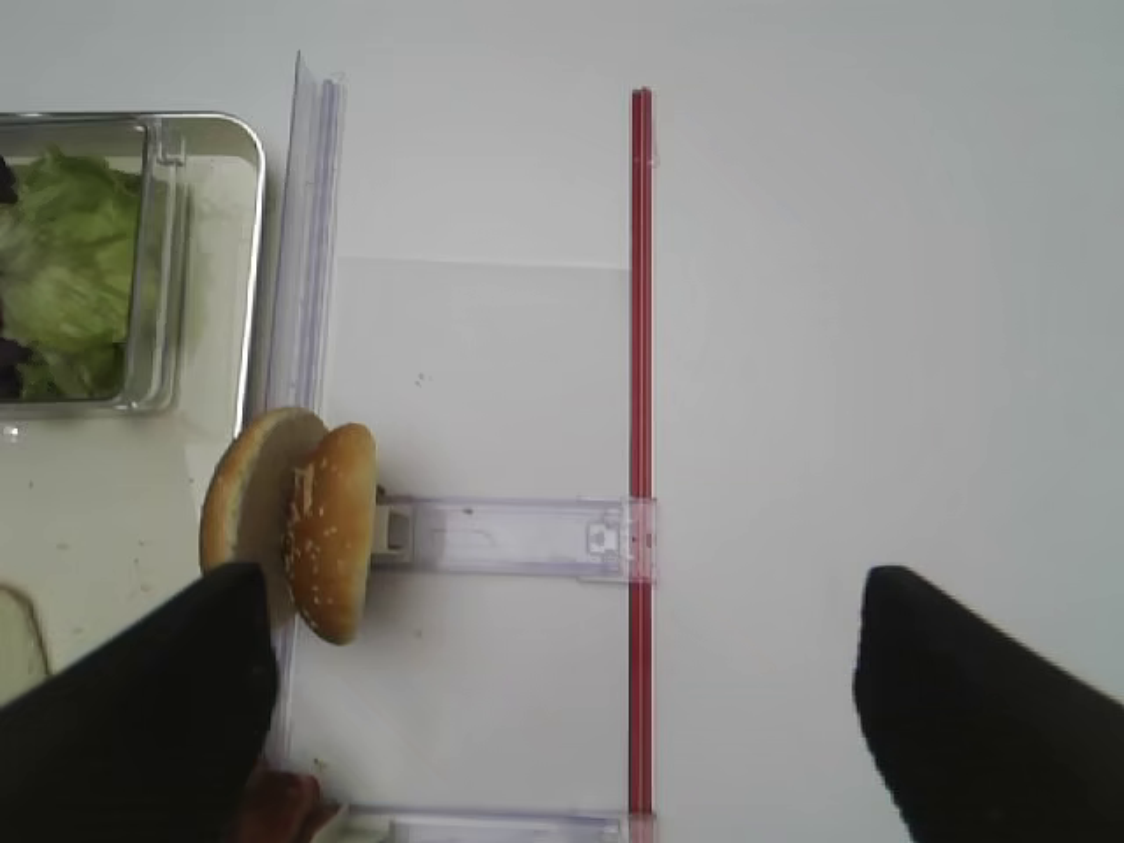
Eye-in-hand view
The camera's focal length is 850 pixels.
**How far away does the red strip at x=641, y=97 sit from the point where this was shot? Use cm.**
44.8 centimeters.

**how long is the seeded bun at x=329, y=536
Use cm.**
8.0 centimeters.

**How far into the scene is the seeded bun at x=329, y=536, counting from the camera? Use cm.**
32.2 centimeters.

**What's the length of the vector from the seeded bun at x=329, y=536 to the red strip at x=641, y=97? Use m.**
0.275 meters.

